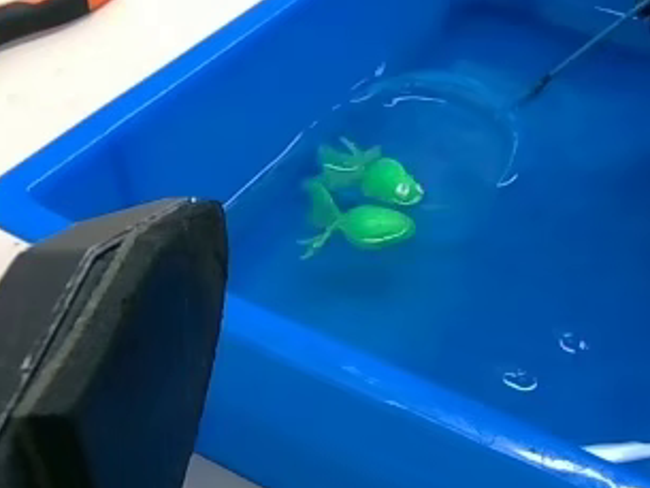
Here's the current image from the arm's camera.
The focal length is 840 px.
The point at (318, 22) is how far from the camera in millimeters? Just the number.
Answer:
288
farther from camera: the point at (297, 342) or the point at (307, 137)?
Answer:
point at (307, 137)
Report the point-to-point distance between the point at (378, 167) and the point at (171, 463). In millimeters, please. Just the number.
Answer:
224
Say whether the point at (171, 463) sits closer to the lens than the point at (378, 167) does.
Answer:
yep
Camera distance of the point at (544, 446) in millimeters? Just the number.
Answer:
147
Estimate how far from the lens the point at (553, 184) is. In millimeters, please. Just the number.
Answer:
301
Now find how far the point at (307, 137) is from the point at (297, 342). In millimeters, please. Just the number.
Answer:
161
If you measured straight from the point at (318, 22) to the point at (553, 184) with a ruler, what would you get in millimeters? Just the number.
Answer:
101
